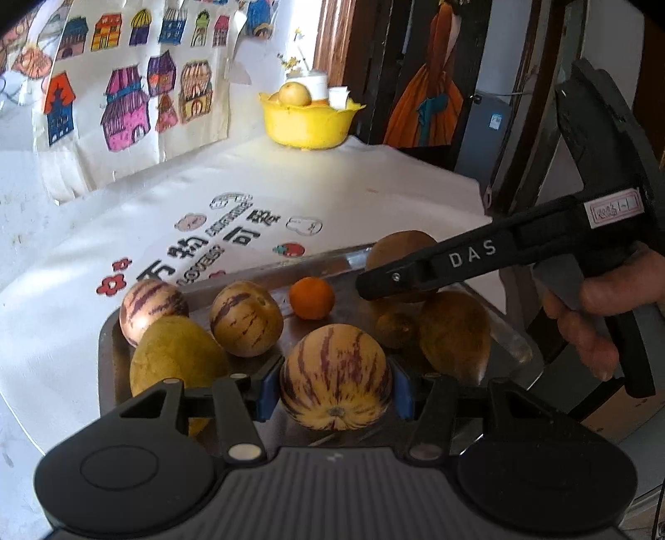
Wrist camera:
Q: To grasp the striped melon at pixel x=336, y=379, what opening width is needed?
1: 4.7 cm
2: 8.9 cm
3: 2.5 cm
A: 1
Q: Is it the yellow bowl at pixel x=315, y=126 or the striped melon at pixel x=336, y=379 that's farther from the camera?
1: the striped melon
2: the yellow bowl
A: 2
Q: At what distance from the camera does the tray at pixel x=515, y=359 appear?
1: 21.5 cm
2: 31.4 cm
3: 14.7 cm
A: 1
